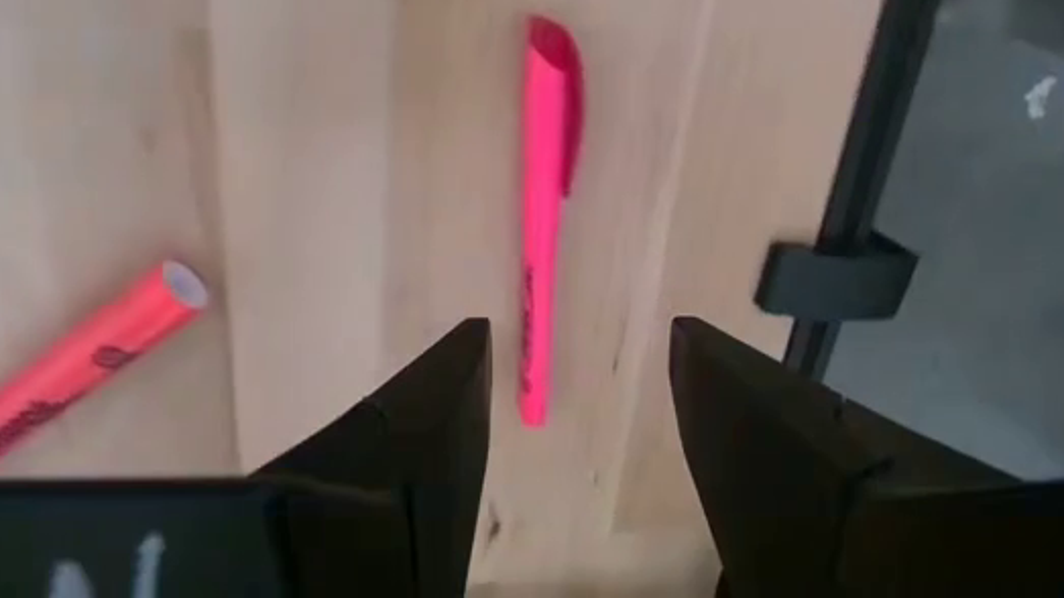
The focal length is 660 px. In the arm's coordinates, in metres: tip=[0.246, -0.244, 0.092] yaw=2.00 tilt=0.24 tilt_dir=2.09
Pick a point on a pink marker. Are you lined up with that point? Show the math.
Pink marker: pixel (548, 212)
Going straight down, the gripper lands at: (481, 197)
Offset right in the picture ~ 0.019 m
Offset up in the picture ~ -0.004 m
Picture right, in the arm's axes = (cos(yaw), sin(yaw)) = (cos(2.00), sin(2.00)) = (-0.416, 0.909)
Picture up, in the arm's axes = (-sin(yaw), cos(yaw)) = (-0.909, -0.416)
Move = offset right * picture right + offset up * picture up = 0.019 * (-0.416, 0.909) + (-0.004) * (-0.909, -0.416) = (-0.004, 0.019) m
New position = tip + move = (0.246, -0.244) + (-0.004, 0.019) = (0.242, -0.225) m
Distance to move = sqrt((-0.004)**2 + 0.019**2) = 0.019 m
Lined up (within 0.02 m)? 0.019 < 0.02, so yes
